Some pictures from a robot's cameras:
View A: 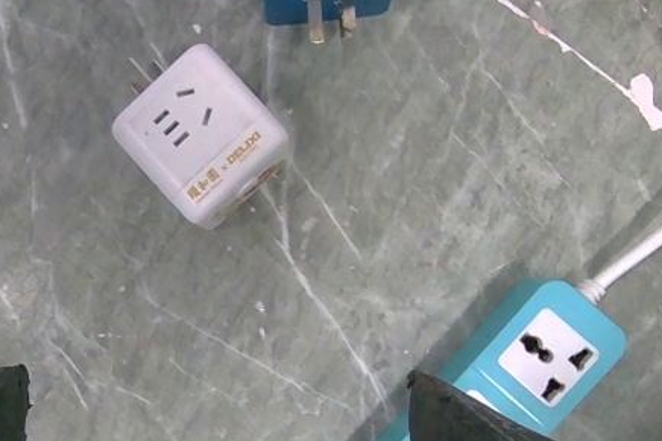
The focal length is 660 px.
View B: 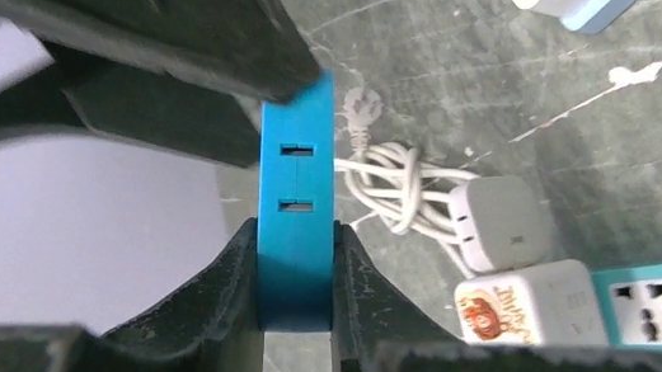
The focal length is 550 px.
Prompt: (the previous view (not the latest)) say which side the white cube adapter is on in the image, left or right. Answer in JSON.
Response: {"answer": "left"}

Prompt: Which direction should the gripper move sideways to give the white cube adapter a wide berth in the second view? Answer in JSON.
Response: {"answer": "left"}

